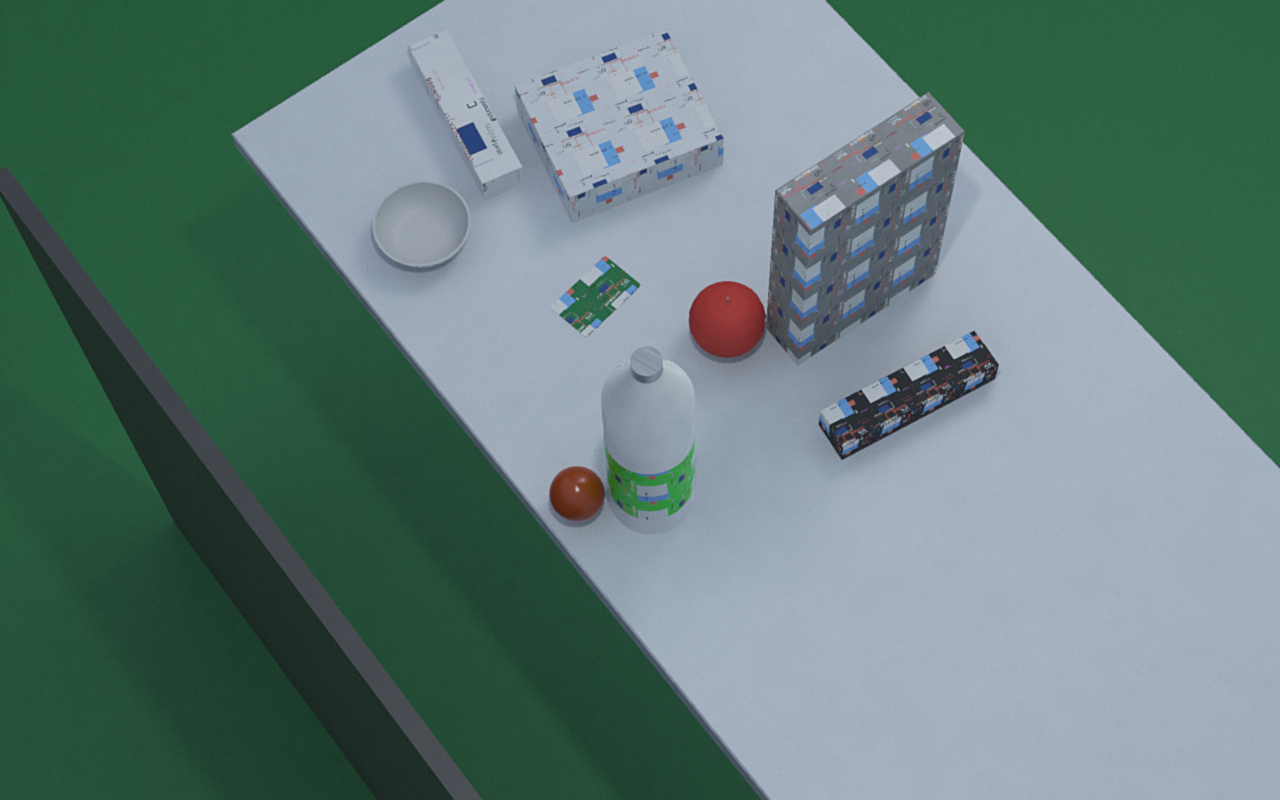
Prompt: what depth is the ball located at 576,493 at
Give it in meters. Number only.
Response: 2.30

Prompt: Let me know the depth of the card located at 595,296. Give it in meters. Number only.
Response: 2.46

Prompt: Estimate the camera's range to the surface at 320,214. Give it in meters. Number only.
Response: 2.51

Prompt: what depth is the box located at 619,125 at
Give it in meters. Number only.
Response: 2.48

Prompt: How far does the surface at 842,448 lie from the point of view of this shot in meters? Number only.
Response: 2.35

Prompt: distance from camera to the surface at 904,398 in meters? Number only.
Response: 2.36

